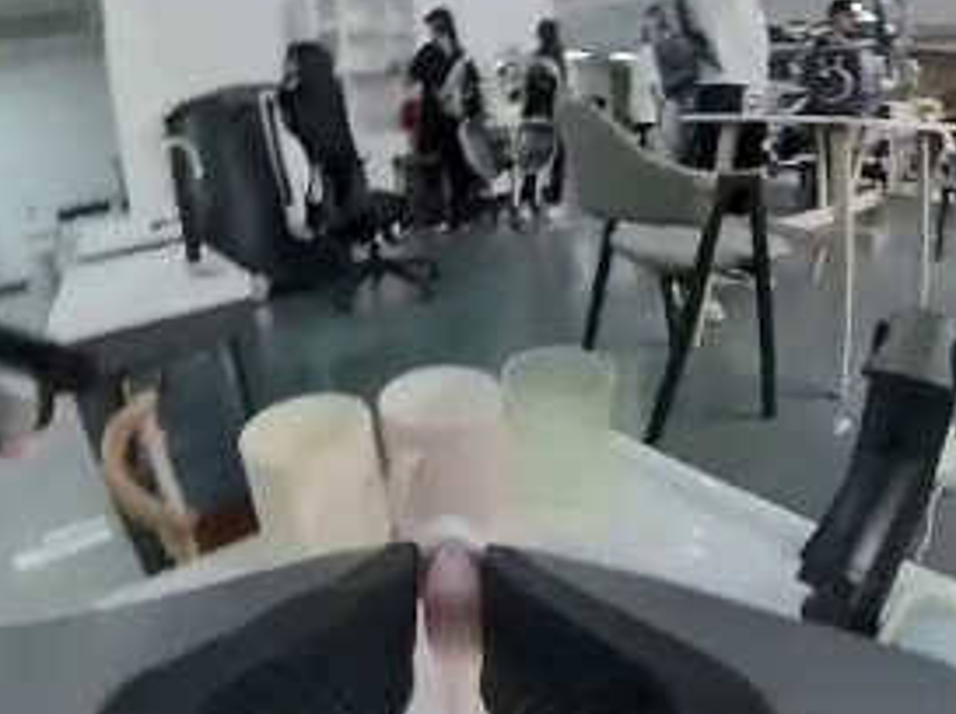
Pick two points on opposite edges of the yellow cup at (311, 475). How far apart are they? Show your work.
Physical size: about 8.0 cm
Opposite edges: (249, 486), (380, 463)
Size in the image = sqrt((380 - 249)^2 + (486 - 463)^2) = 133 px
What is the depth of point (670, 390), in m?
1.17
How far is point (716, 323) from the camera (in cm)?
189.3
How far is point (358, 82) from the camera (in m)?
4.04
